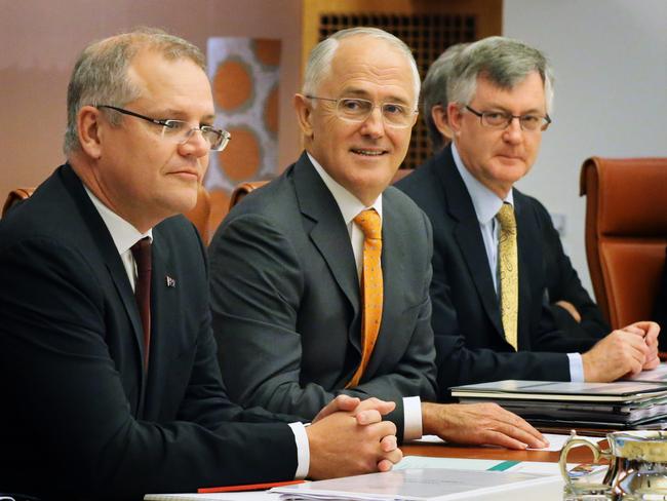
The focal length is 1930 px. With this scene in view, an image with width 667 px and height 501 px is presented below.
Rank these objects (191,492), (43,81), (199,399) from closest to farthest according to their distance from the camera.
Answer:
(191,492), (199,399), (43,81)

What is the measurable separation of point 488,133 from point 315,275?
1493 mm

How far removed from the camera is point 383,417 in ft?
11.5

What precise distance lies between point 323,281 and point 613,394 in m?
0.67

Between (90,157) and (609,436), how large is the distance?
1257 mm

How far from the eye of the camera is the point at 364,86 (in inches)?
166

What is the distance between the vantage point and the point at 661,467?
2.06m

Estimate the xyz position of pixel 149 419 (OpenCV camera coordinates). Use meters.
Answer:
(-0.30, 0.28, 3.17)

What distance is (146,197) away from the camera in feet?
10.2

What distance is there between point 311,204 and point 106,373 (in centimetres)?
139

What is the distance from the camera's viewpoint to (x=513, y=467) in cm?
305

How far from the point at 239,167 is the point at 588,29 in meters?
2.06

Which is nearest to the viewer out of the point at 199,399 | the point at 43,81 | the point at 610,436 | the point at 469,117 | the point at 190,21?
the point at 610,436

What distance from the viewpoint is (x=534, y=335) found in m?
5.45

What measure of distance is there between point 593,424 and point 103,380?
1.25m

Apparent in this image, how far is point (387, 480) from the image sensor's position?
270cm

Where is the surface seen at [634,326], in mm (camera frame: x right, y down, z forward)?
(729, 185, 4674)

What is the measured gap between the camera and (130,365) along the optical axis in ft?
9.97

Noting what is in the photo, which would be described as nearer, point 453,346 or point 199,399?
point 199,399

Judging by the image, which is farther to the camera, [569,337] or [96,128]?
[569,337]

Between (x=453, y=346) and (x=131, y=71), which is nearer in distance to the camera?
(x=131, y=71)

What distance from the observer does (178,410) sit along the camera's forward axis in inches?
134

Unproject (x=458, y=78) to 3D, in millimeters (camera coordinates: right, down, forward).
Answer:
(355, -489, 5498)
